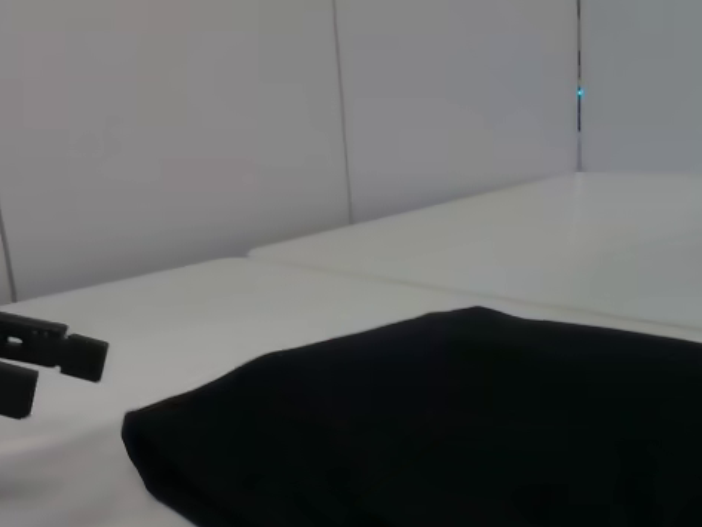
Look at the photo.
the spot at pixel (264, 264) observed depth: 857 mm
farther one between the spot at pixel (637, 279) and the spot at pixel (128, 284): the spot at pixel (128, 284)
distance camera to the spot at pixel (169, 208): 928 mm
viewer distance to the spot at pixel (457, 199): 1168 mm
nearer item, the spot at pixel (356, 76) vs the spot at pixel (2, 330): the spot at pixel (2, 330)
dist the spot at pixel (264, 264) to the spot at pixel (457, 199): 391 mm
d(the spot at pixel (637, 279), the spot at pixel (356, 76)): 478 mm
